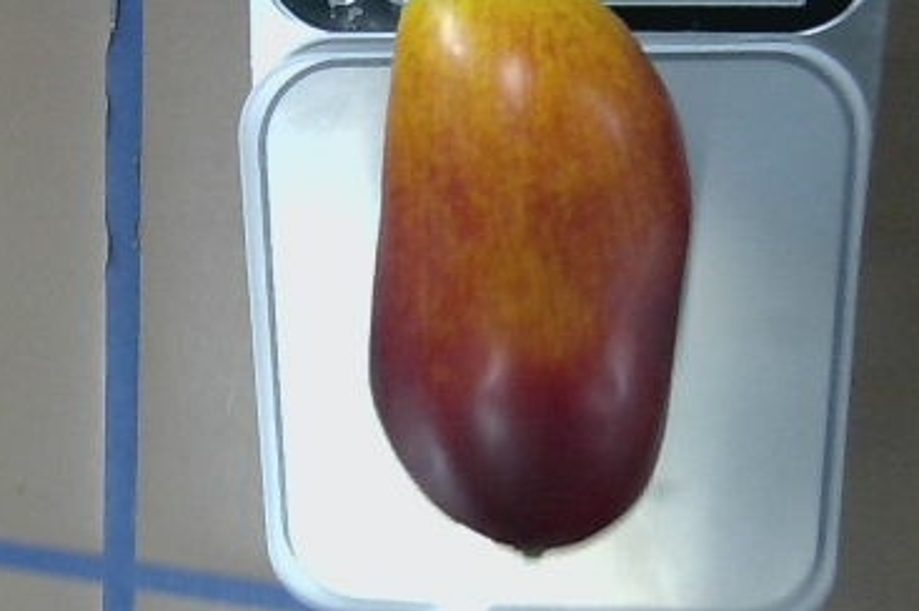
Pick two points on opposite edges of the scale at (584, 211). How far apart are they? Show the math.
Physical size ≈ 14.1 cm
Opposite edges: (247, 204), (863, 217)
Size in pixels = √((863 − 247)² + (217 − 204)²) = 616 px
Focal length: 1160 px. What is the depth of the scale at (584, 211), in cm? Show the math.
Depth = focal length × physical size ÷ size in pixels = 1160 × 14.1 ÷ 616 = 26.6 cm
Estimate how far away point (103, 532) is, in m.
0.343
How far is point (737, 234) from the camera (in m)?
0.267
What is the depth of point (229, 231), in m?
0.316
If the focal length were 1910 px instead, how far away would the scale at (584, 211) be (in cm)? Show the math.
Depth = focal length × physical size ÷ size in pixels = 1910 × 14.1 ÷ 616 = 43.7 cm
